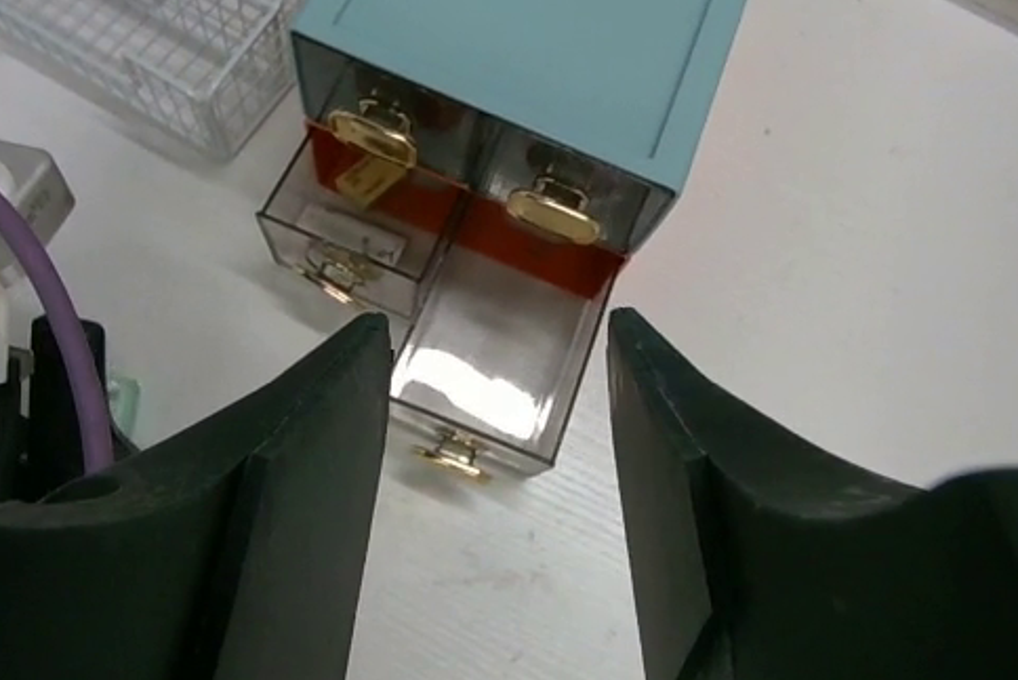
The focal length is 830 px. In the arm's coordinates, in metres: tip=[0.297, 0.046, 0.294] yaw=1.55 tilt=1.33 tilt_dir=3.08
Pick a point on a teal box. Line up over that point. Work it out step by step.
Teal box: at (516, 30)
Going straight down, the gripper lands at: (426, 514)
Offset right in the image ≈ 0.022 m
Offset up in the image ≈ 0.165 m
Image right, in the arm's axes = (cos(yaw), sin(yaw)) = (cos(1.55), sin(1.55)) = (0.021, 1.000)
Image up, in the arm's axes = (-sin(yaw), cos(yaw)) = (-1.000, 0.021)
Move = offset right * image right + offset up * image up = 0.022 * (0.021, 1.000) + 0.165 * (-1.000, 0.021) = (-0.165, 0.025) m
Target = tip + move = (0.297, 0.046) + (-0.165, 0.025) = (0.132, 0.071) m
Length of the move = sqrt((-0.165)^2 + 0.025^2) = 0.167 m
Lined up before moving (within 0.02 m)? 0.167 >= 0.02, so no
